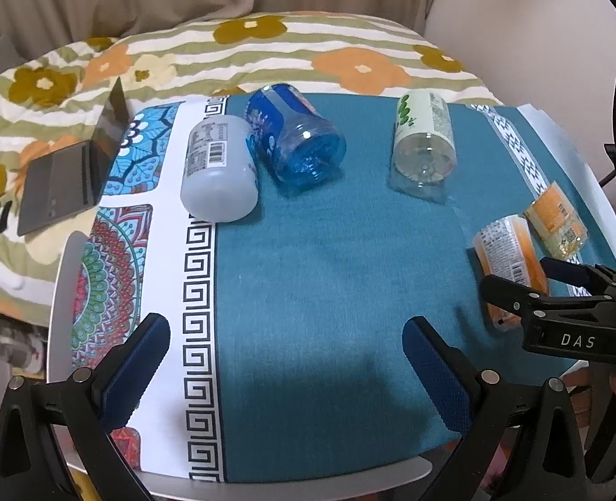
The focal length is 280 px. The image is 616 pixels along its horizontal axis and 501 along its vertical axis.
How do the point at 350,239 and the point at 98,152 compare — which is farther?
the point at 98,152

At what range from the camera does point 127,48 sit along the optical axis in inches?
26.44

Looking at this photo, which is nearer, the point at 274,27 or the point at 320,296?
the point at 320,296

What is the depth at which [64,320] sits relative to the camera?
152mm

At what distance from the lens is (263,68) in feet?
2.11

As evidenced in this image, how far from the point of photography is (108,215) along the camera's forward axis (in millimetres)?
217

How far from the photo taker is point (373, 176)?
261mm

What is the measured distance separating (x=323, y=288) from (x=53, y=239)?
56.0 cm

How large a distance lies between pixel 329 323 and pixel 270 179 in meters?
0.14

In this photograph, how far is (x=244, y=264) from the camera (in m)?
0.21

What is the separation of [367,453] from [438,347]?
0.13 m

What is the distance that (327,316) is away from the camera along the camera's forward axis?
0.663 ft

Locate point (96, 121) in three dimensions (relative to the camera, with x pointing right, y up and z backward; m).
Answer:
(-0.596, 0.365, -0.550)

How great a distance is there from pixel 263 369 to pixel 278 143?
0.554ft

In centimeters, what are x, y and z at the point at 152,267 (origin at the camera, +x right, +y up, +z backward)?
(-12.8, -1.5, -20.4)

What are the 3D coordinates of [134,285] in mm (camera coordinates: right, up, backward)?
(-143, -31, -196)

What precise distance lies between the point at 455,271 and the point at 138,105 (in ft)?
2.59

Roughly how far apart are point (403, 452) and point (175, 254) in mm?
241

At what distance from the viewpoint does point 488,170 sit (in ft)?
0.94

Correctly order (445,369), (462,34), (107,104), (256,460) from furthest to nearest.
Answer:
(462,34) > (107,104) > (256,460) > (445,369)

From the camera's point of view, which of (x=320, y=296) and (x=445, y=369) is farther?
(x=320, y=296)

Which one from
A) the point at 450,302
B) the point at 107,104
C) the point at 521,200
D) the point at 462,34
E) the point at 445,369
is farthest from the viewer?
the point at 462,34

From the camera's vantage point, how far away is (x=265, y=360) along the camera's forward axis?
0.18m
